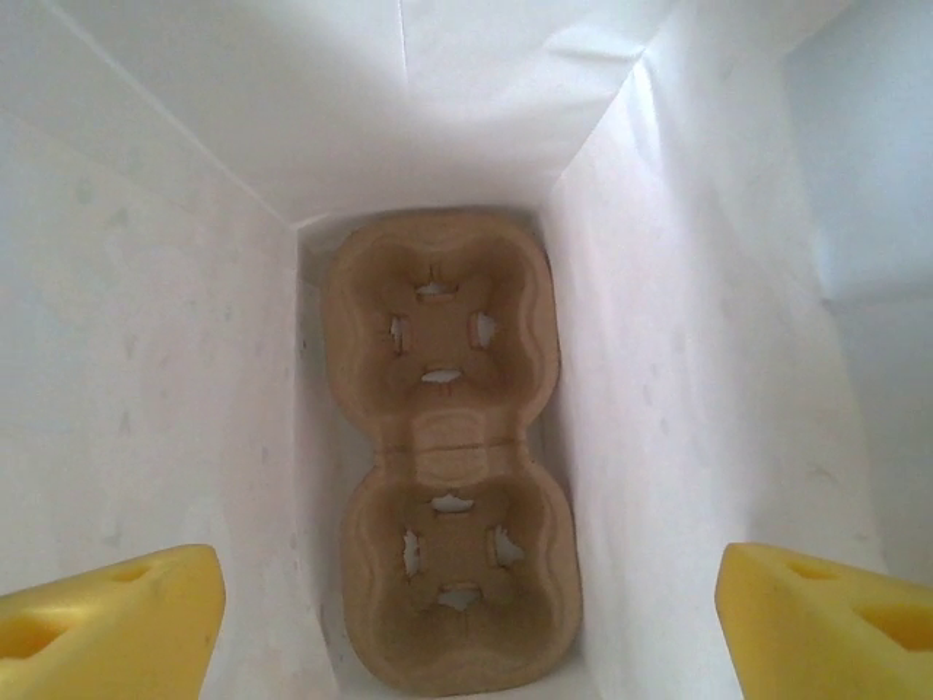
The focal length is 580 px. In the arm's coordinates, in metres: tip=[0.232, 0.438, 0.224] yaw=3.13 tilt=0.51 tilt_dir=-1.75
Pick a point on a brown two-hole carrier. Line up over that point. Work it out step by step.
Brown two-hole carrier: pixel (445, 467)
Where the gripper would land: (432, 455)
Gap right in the picture ≈ 0.006 m
Gap up in the picture ≈ -0.006 m
Picture right, in the arm's axes = (cos(yaw), sin(yaw)) = (cos(3.13), sin(3.13)) = (-1.000, 0.012)
Picture up, in the arm's axes = (-sin(yaw), cos(yaw)) = (-0.012, -1.000)
Move = gap right · picture right + gap up · picture up = 0.006 · (-1.000, 0.012) + (-0.006) · (-0.012, -1.000) = (-0.006, 0.006) m
Target = tip + move = (0.232, 0.438) + (-0.006, 0.006) = (0.226, 0.444) m
Length of the move = √((-0.006)² + 0.006²) = 0.008 m
Lined up already (within 0.02 m)? 0.008 < 0.02, so yes
